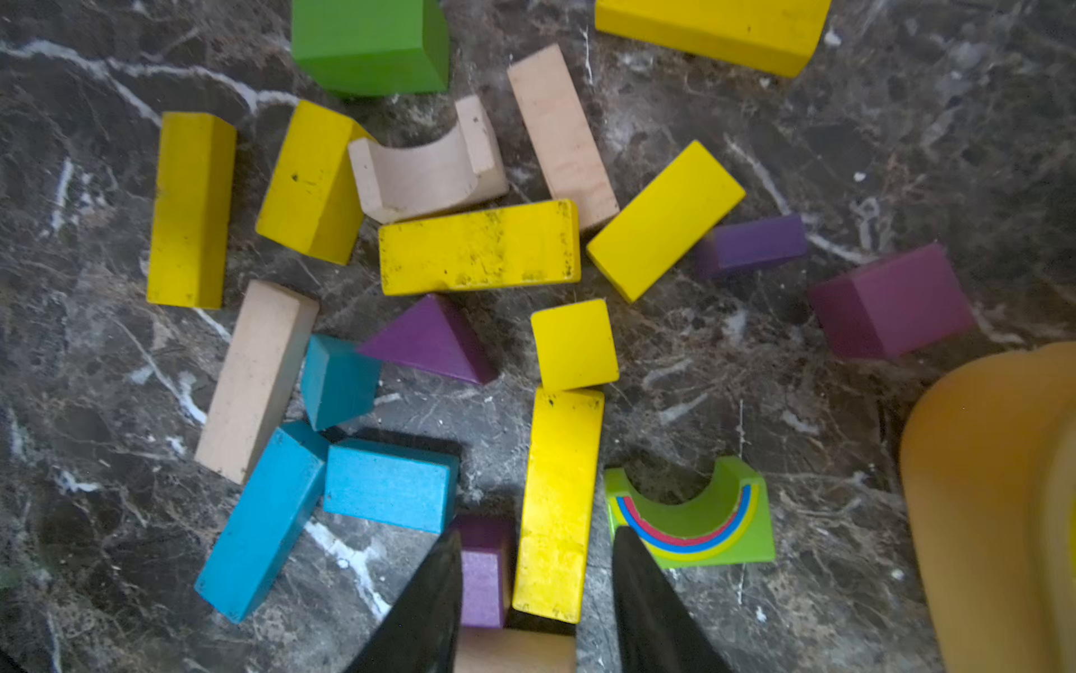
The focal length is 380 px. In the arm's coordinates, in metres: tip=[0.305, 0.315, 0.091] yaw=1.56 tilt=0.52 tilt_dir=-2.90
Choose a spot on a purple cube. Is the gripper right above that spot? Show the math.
Purple cube: at (485, 568)
Going straight down, the gripper lands at: (559, 467)
Error right in the image ≈ -0.029 m
Error up in the image ≈ -0.034 m
Image right, in the arm's axes = (cos(yaw), sin(yaw)) = (cos(1.56), sin(1.56)) = (0.011, 1.000)
Image up, in the arm's axes = (-sin(yaw), cos(yaw)) = (-1.000, 0.011)
Move = error right × image right + error up × image up = -0.029 × (0.011, 1.000) + (-0.034) × (-1.000, 0.011) = (0.034, -0.029) m
Goal = tip + move = (0.305, 0.315) + (0.034, -0.029) = (0.339, 0.286) m
Distance to move = √(0.034² + (-0.029)²) = 0.045 m
Lined up (within 0.02 m)? 0.045 ≥ 0.02, so no
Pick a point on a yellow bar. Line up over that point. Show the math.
Yellow bar: at (559, 501)
Going straight down, the gripper lands at: (559, 467)
Error right in the image ≈ 0.000 m
Error up in the image ≈ -0.013 m
Image right, in the arm's axes = (cos(yaw), sin(yaw)) = (cos(1.56), sin(1.56)) = (0.011, 1.000)
Image up, in the arm's axes = (-sin(yaw), cos(yaw)) = (-1.000, 0.011)
Move = error right × image right + error up × image up = 0.000 × (0.011, 1.000) + (-0.013) × (-1.000, 0.011) = (0.013, 0.000) m
Goal = tip + move = (0.305, 0.315) + (0.013, 0.000) = (0.318, 0.315) m
Distance to move = √(0.013² + 0.000²) = 0.013 m
Already lined up (within 0.02 m)? 0.013 < 0.02, so yes
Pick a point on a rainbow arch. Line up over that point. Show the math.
Rainbow arch: at (693, 524)
Going straight down, the gripper lands at: (559, 467)
Error right in the image ≈ 0.053 m
Error up in the image ≈ -0.016 m
Image right, in the arm's axes = (cos(yaw), sin(yaw)) = (cos(1.56), sin(1.56)) = (0.011, 1.000)
Image up, in the arm's axes = (-sin(yaw), cos(yaw)) = (-1.000, 0.011)
Move = error right × image right + error up × image up = 0.053 × (0.011, 1.000) + (-0.016) × (-1.000, 0.011) = (0.017, 0.053) m
Goal = tip + move = (0.305, 0.315) + (0.017, 0.053) = (0.322, 0.368) m
Distance to move = √(0.017² + 0.053²) = 0.056 m
Already lined up (within 0.02 m)? 0.056 ≥ 0.02, so no
